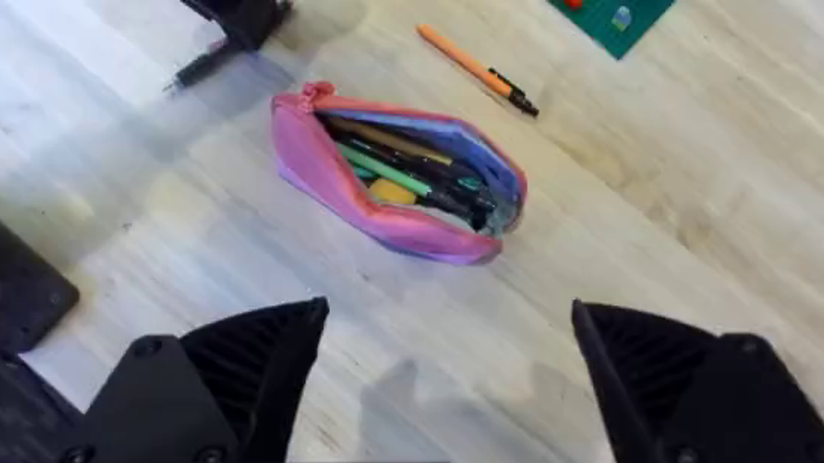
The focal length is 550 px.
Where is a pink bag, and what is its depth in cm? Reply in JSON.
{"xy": [415, 230], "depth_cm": 42.2}
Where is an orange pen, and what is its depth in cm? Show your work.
Location: (489, 75)
Endpoints: (418, 27), (539, 112)
Span in pixels = √((539 - 418)² + (112 - 27)²) = 148 px
Actual span ≈ 14.3 cm
Depth = focal length · actual span / span in pixels = 550 · 14.3 / 148 = 53.1 cm
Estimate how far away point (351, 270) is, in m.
0.49
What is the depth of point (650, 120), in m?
0.53
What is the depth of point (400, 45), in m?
0.53
